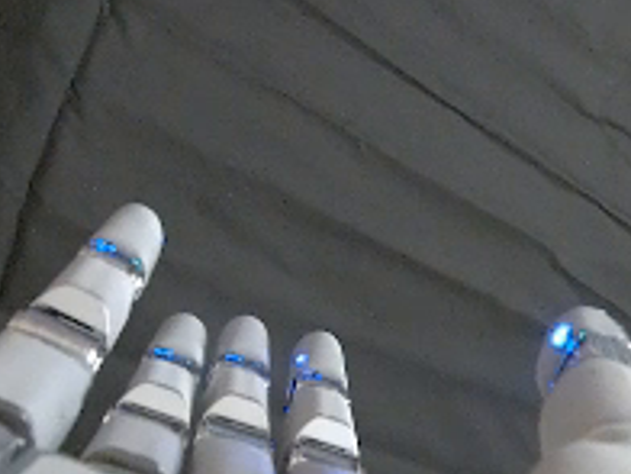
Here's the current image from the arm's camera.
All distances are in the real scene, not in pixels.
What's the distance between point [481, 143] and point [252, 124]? 0.276 m
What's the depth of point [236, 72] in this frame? 0.743 m
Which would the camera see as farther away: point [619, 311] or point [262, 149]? point [619, 311]
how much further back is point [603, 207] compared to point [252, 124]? 0.149 m
